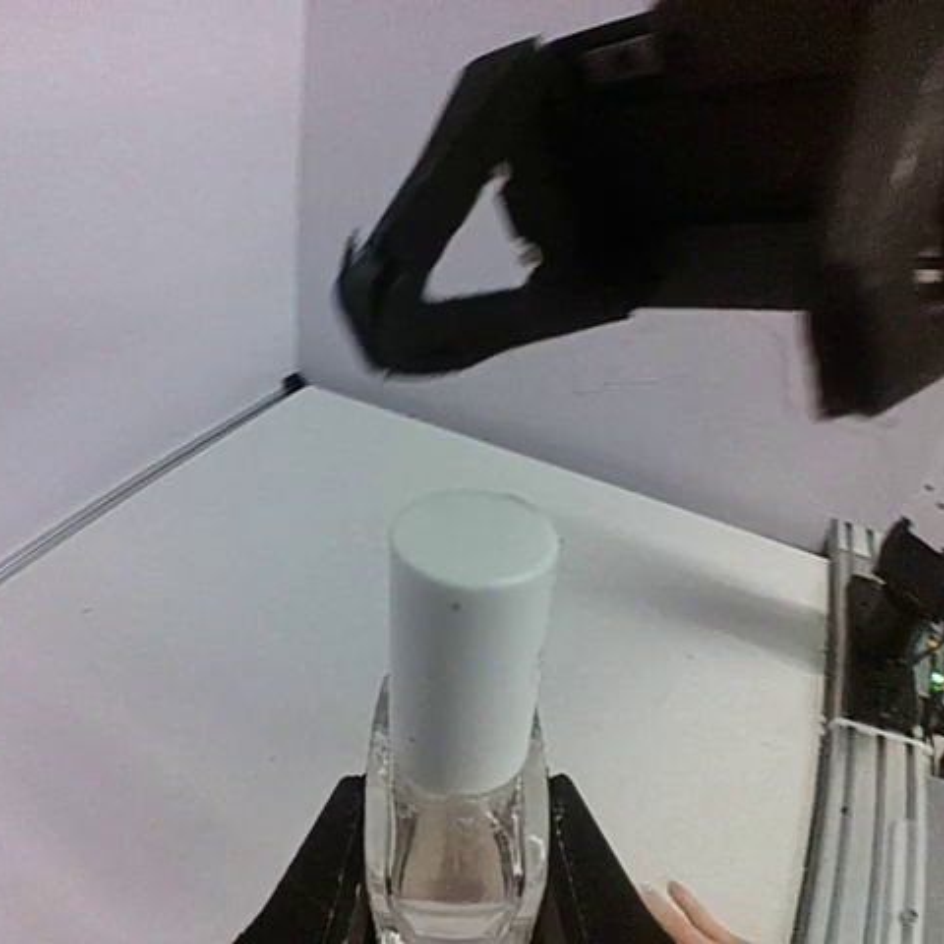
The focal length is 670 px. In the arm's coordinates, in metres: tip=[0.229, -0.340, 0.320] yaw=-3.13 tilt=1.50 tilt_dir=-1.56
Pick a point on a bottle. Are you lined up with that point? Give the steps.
Bottle: at (461, 787)
Where the gripper would land if it went straight down: (463, 798)
Offset right in the picture: about -0.002 m
Offset up in the picture: about -0.013 m
Picture right, in the arm's axes = (cos(yaw), sin(yaw)) = (cos(-3.13), sin(-3.13)) = (-1.000, -0.012)
Picture up, in the arm's axes = (-sin(yaw), cos(yaw)) = (0.012, -1.000)
Move = offset right * picture right + offset up * picture up = -0.002 * (-1.000, -0.012) + (-0.013) * (0.012, -1.000) = (0.002, 0.013) m
Goal = tip + move = (0.229, -0.340) + (0.002, 0.013) = (0.231, -0.327) m
Length of the move = sqrt(0.002^2 + 0.013^2) = 0.013 m
Lined up (within 0.02 m)? 0.013 < 0.02, so yes
